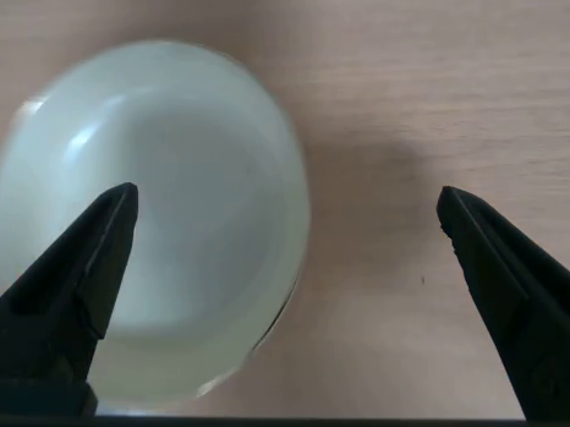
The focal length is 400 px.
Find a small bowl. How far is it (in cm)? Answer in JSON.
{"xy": [152, 218], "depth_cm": 17.7}
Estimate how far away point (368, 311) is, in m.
0.147
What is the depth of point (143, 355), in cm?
16.3
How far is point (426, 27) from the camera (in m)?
0.161
